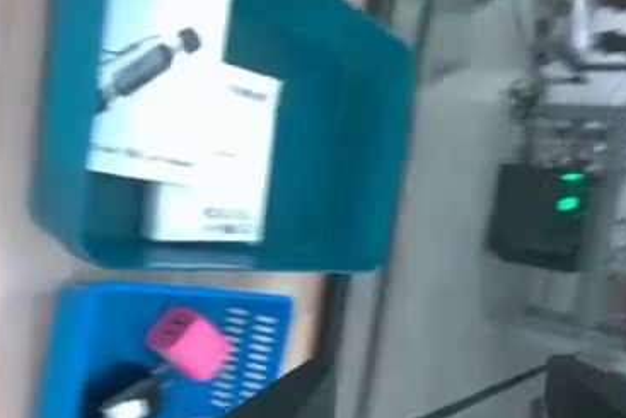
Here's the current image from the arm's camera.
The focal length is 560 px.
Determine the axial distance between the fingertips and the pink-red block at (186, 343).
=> Roughly 22.3 cm ahead of the tips.
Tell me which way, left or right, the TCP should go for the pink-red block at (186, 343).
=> For the pink-red block at (186, 343), it's left.
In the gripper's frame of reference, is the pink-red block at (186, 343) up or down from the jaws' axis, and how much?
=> Move 10.7 cm down.
